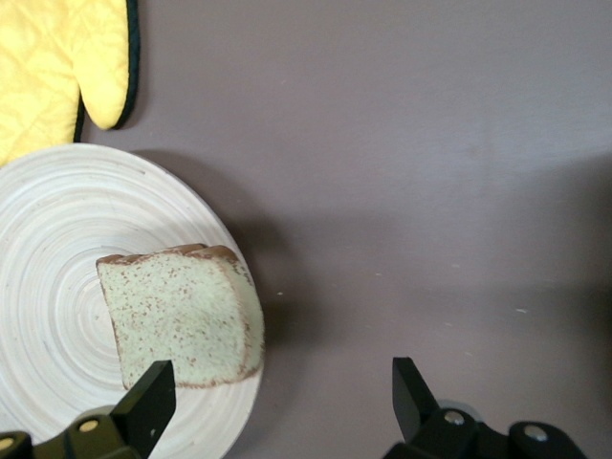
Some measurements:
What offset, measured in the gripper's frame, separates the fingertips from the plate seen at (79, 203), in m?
Left by 0.181 m, then up by 0.066 m, then forward by 0.156 m

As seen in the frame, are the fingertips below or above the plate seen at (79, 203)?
Below

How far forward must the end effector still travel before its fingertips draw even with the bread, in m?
0.123 m

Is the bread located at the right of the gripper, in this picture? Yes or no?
No

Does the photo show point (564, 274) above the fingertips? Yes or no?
Yes

